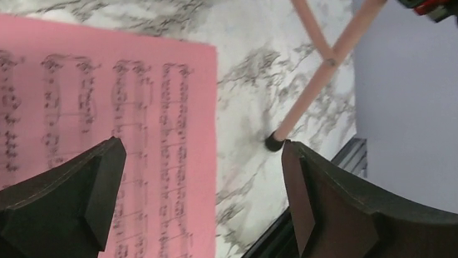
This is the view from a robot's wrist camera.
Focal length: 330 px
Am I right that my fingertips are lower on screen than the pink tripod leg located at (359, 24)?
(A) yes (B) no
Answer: A
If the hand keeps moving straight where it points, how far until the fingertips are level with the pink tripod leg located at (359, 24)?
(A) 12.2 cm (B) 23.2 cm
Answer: A
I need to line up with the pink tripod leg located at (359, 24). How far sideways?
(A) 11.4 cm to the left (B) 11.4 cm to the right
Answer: B
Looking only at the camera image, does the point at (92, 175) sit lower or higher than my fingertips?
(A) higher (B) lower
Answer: B
